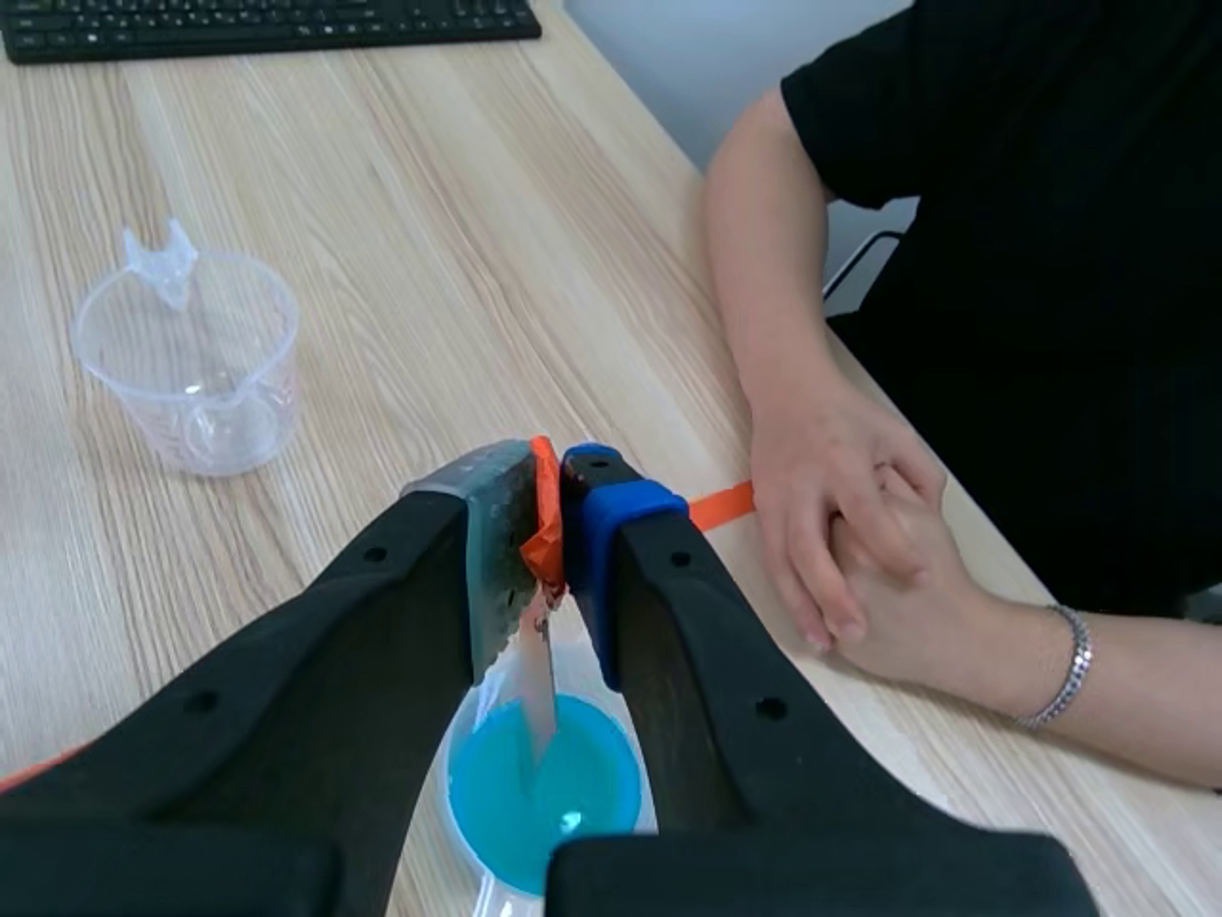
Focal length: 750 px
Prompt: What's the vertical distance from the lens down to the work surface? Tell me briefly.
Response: It's 374 mm up.

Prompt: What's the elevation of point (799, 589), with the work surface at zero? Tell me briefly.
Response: It's 26 mm up.

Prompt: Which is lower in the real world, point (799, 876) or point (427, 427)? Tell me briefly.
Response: It's point (427, 427).

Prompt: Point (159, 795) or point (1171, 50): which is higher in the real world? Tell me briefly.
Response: Point (159, 795) is higher.

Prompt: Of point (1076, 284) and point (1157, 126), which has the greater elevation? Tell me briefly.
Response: It's point (1157, 126).

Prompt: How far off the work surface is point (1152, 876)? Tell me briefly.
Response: It's 0 mm up.

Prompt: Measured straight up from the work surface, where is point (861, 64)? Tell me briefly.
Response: Its height is 131 mm.

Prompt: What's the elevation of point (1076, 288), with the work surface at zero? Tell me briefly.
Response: Its height is 111 mm.

